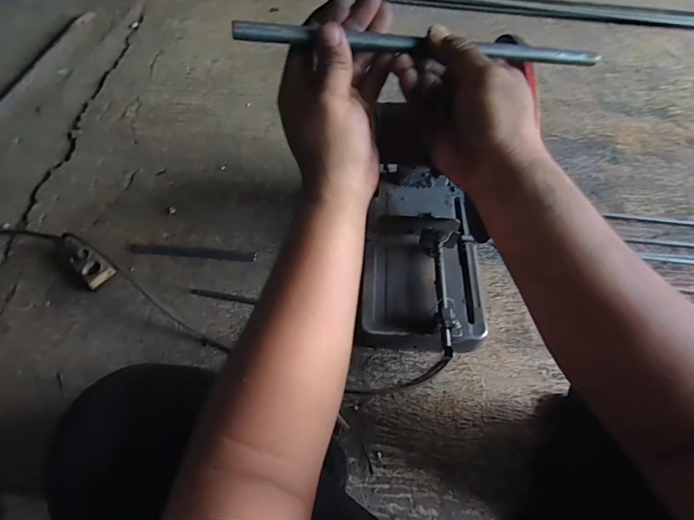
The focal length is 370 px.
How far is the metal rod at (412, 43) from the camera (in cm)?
28.5
